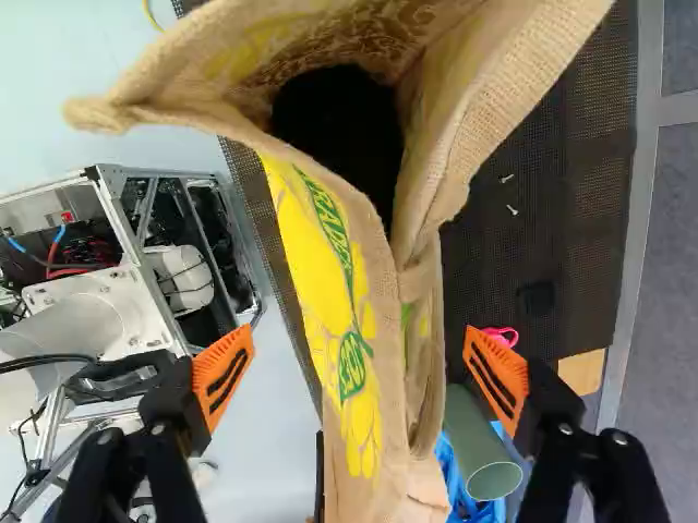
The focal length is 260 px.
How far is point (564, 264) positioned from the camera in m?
0.476

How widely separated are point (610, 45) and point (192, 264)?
929 mm

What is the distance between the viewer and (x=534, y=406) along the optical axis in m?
0.111

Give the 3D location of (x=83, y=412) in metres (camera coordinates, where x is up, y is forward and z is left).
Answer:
(-0.363, 0.652, 0.721)

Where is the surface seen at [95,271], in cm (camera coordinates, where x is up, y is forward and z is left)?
(0.3, 50.2, 52.1)

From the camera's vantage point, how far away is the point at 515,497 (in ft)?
4.100

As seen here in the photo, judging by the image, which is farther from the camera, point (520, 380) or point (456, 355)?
point (456, 355)

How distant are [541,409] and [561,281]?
1.588ft

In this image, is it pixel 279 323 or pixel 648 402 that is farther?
pixel 279 323

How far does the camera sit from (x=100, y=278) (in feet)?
1.621

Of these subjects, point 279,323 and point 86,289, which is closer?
point 86,289

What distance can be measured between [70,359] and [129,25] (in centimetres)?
103.7

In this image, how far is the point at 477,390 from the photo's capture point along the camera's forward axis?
55.9 cm

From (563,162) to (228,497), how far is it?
2.275 meters

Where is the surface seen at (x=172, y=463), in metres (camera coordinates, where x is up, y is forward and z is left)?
(-0.067, 0.090, 0.066)

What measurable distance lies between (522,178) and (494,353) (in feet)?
1.280

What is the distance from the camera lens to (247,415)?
4.518ft

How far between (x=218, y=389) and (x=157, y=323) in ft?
1.816

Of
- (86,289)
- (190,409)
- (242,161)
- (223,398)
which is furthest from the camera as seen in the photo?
(86,289)

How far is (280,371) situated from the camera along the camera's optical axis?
129.8cm

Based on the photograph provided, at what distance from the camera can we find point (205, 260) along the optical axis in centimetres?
78.0

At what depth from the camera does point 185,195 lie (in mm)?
726

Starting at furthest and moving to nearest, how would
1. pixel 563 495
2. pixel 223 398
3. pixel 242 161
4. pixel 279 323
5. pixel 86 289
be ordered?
pixel 279 323 > pixel 86 289 > pixel 242 161 > pixel 223 398 > pixel 563 495
